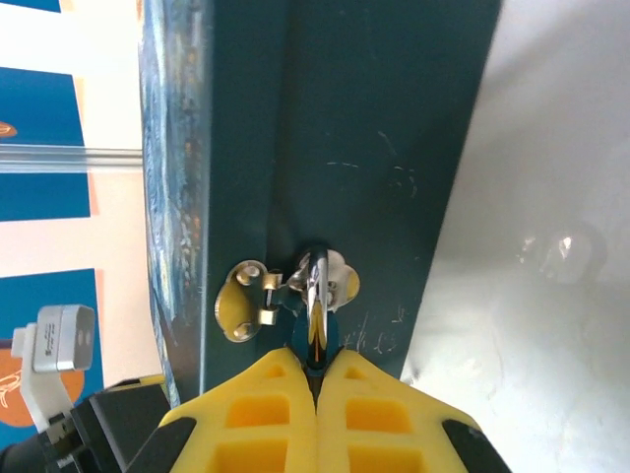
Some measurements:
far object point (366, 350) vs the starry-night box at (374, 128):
point (366, 350)
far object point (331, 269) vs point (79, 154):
point (79, 154)
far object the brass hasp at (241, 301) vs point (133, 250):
point (133, 250)
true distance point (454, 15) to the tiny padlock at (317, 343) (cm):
8
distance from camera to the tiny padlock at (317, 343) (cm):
9
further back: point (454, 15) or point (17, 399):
point (17, 399)
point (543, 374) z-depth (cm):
10
